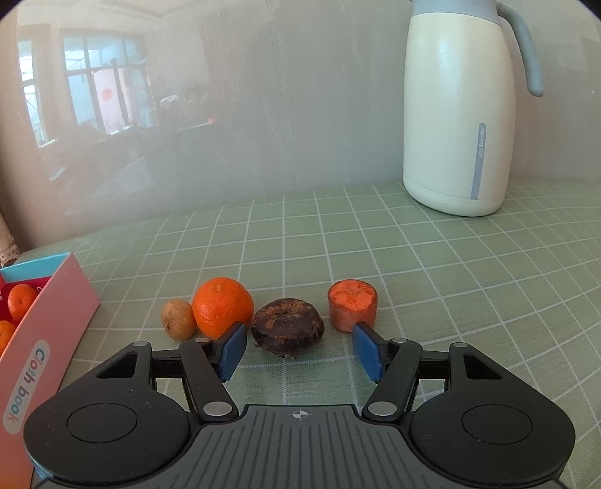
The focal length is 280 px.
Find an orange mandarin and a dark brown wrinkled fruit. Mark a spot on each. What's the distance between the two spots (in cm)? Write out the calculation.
Orange mandarin: at (222, 307), depth ~ 15.6 cm
Dark brown wrinkled fruit: at (287, 325), depth ~ 14.3 cm
Gap across the image ~ 3.9 cm
Depth gap = 15.6 - 14.3 = 1.3 cm
Straight-line distance = sqrt(gap across the image**2 + depth gap**2) = sqrt(3.9**2 + 1.3**2) = 4.1 cm
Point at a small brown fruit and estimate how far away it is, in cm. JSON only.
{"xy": [177, 319], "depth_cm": 16.2}
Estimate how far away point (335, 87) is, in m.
0.293
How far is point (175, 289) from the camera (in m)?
0.217
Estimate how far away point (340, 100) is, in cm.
30.3
